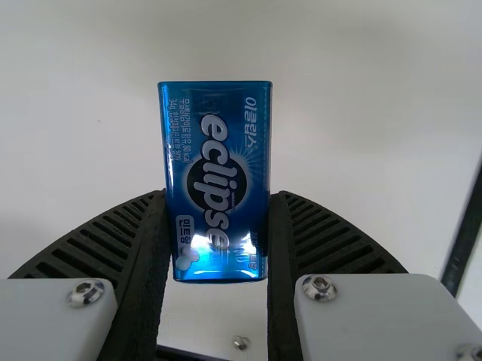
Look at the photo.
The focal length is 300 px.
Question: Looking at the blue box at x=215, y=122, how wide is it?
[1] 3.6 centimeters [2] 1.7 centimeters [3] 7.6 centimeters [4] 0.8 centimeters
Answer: 1

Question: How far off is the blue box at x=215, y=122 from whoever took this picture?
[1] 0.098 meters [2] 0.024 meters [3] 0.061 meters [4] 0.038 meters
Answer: 1

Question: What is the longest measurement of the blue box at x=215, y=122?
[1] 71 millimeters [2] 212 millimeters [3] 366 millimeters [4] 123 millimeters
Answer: 1

